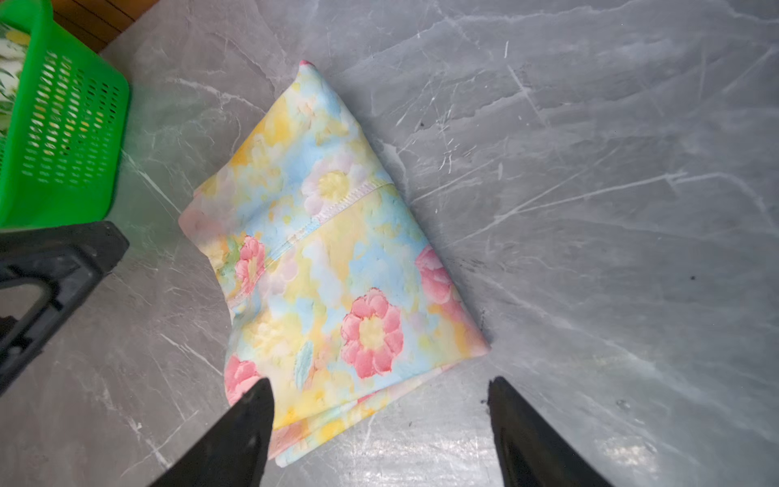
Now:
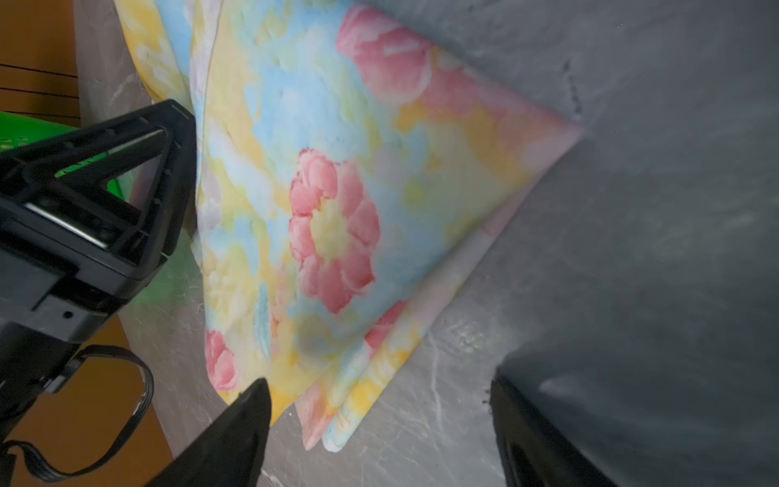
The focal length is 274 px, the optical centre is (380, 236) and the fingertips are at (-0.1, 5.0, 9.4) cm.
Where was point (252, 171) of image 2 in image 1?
[332, 278]
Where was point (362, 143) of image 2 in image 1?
[408, 304]
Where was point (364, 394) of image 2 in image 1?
[332, 429]
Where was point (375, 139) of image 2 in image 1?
[415, 307]
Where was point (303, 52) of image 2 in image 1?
[398, 252]
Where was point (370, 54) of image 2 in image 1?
[428, 274]
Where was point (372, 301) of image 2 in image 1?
[385, 381]
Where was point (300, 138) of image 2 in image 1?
[376, 282]
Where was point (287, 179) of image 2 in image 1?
[356, 294]
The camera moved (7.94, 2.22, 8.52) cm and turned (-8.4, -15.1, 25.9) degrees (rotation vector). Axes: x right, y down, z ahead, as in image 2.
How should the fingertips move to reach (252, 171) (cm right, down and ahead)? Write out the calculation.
Same point in image 1: (332, 278)
Lens distortion: small
With the camera's turn undone = (332, 278) rotated by (8.4, 15.1, -25.9) degrees = (416, 239)
Shift in x = 416 − 252 = 164 px
Pixels from centre = 416 − 380 = 36 px
Depth = (focal length × move right − pixels from centre × move ahead) ÷ shift = (274 × 7.94 − 36 × 8.52) ÷ 164 = (2175.56 − 306.72) ÷ 164 = 1868.84 ÷ 164 = 11.4 cm
Right of the camera ≈ -5.3 cm
Down from the camera ≈ -2.5 cm
From the fingertips = (right, down, depth) − fingertips = (-5.3, -2.5, 11.4) − (-0.1, 5.0, 9.4) = (-5.2, -7.5, 2.0) cm
Between the fingers? no
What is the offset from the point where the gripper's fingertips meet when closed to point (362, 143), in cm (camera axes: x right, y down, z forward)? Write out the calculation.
Same point in image 1: (408, 304)
Lens distortion: small
With the camera's turn undone = (408, 304) rotated by (8.4, 15.1, -25.9) degrees = (501, 231)
Shift in x = 501 − 362 = 139 px
Pixels from centre = 501 − 380 = 121 px
Depth = (focal length × move right − pixels from centre × move ahead) ÷ shift = (274 × 7.94 − 121 × 8.52) ÷ 139 = (2175.56 − 1030.92) ÷ 139 = 1144.64 ÷ 139 = 8.2 cm
Right of the camera ≈ -0.5 cm
Down from the camera ≈ -2.6 cm
From the fingertips = (right, down, depth) − fingertips = (-0.5, -2.6, 8.2) − (-0.1, 5.0, 9.4) = (-0.4, -7.6, -1.2) cm
Between the fingers? no
